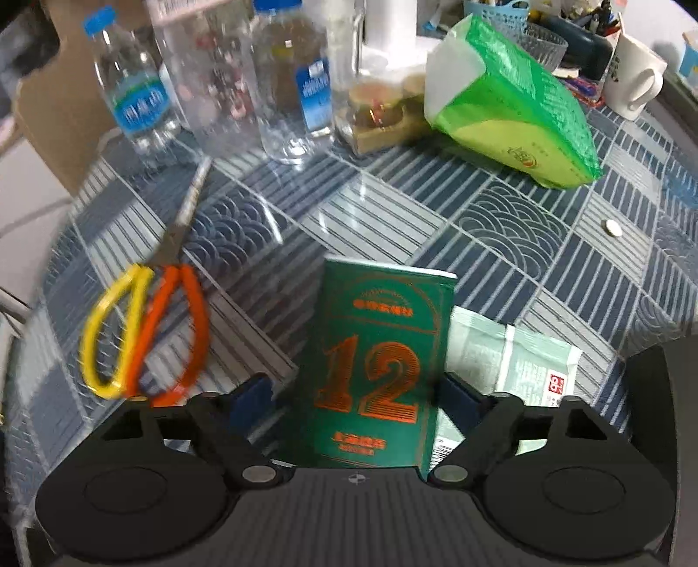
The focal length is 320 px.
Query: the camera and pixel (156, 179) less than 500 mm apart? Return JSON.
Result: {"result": true}
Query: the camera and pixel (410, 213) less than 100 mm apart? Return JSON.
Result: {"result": false}
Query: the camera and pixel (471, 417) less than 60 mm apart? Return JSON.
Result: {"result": false}
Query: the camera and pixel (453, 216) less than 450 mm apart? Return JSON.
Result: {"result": true}
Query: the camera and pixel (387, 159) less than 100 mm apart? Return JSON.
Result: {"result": false}
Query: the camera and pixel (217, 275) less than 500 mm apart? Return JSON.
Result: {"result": true}
